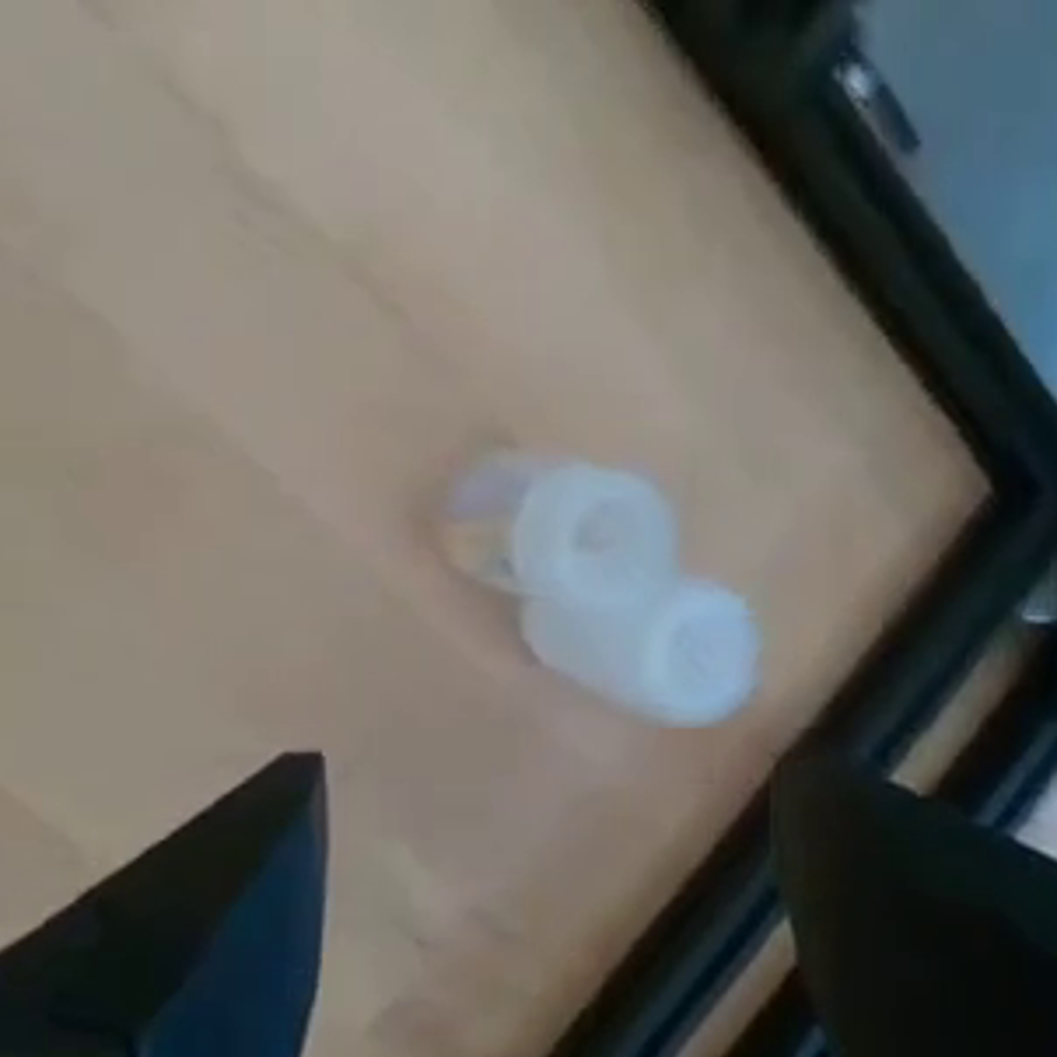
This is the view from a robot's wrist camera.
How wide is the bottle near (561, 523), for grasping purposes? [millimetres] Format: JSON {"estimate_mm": 29}
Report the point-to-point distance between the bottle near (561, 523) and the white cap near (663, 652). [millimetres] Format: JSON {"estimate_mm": 36}
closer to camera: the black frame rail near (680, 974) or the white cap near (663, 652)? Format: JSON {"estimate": "white cap"}
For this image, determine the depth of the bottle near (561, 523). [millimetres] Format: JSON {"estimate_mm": 240}
